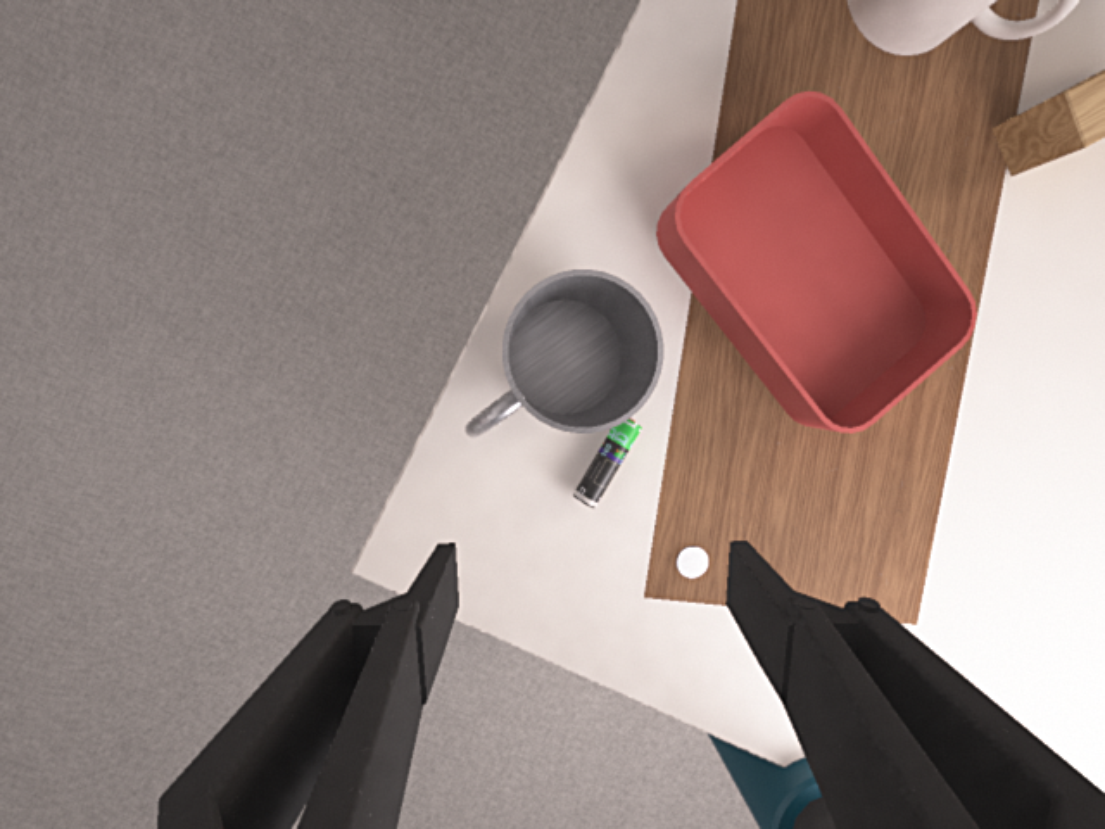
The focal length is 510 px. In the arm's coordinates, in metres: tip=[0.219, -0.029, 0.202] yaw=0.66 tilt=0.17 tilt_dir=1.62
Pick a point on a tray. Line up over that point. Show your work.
Tray: pixel (817, 268)
Going straight down, the gripper lands at: (546, 464)
Gap right in the image ~ 0.194 m
Gap up in the image ~ 0.136 m
Image right, in the arm's axes = (cos(yaw), sin(yaw)) = (cos(0.66), sin(0.66)) = (0.790, 0.613)
Image up, in the arm's axes = (-sin(yaw), cos(yaw)) = (-0.613, 0.790)
Move = gap right * image right + gap up * image up = 0.194 * (0.790, 0.613) + 0.136 * (-0.613, 0.790) = (0.070, 0.226) m
Goal = tip + move = (0.219, -0.029) + (0.070, 0.226) = (0.289, 0.197) m
Length of the move = sqrt(0.070**2 + 0.226**2) = 0.237 m
Lined up to begin with (within 0.02 m)? 0.237 >= 0.02, so no
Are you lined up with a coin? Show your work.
Coin: pixel (691, 562)
Going straight down, the gripper lands at: (546, 464)
Gap right in the image ~ 0.105 m
Gap up in the image ~ -0.074 m
Image right, in the arm's axes = (cos(yaw), sin(yaw)) = (cos(0.66), sin(0.66)) = (0.790, 0.613)
Image up, in the arm's axes = (-sin(yaw), cos(yaw)) = (-0.613, 0.790)
Move = gap right * image right + gap up * image up = 0.105 * (0.790, 0.613) + (-0.074) * (-0.613, 0.790) = (0.128, 0.006) m
Goal = tip + move = (0.219, -0.029) + (0.128, 0.006) = (0.347, -0.023) m
Length of the move = sqrt(0.128**2 + 0.006**2) = 0.128 m
Lined up (within 0.02 m)? 0.128 >= 0.02, so no
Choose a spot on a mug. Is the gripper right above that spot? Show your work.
Mug: pixel (577, 354)
Going straight down, the gripper lands at: (546, 464)
Gap right in the image ~ 0.022 m
Gap up in the image ~ 0.076 m
Image right, in the arm's axes = (cos(yaw), sin(yaw)) = (cos(0.66), sin(0.66)) = (0.790, 0.613)
Image up, in the arm's axes = (-sin(yaw), cos(yaw)) = (-0.613, 0.790)
Move = gap right * image right + gap up * image up = 0.022 * (0.790, 0.613) + 0.076 * (-0.613, 0.790) = (-0.029, 0.074) m
Goal = tip + move = (0.219, -0.029) + (-0.029, 0.074) = (0.190, 0.045) m
Length of the move = sqrt((-0.029)**2 + 0.074**2) = 0.079 m
Lined up (within 0.02 m)? 0.079 >= 0.02, so no
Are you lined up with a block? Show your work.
Block: pixel (1054, 126)
Going straight down, the gripper lands at: (546, 464)
Gap right in the image ~ 0.330 m
Gap up in the image ~ 0.220 m
Image right, in the arm's axes = (cos(yaw), sin(yaw)) = (cos(0.66), sin(0.66)) = (0.790, 0.613)
Image up, in the arm's axes = (-sin(yaw), cos(yaw)) = (-0.613, 0.790)
Move = gap right * image right + gap up * image up = 0.330 * (0.790, 0.613) + 0.220 * (-0.613, 0.790) = (0.126, 0.376) m
Goal = tip + move = (0.219, -0.029) + (0.126, 0.376) = (0.345, 0.347) m
Length of the move = sqrt(0.126**2 + 0.376**2) = 0.397 m
Lined up (within 0.02 m)? 0.397 >= 0.02, so no
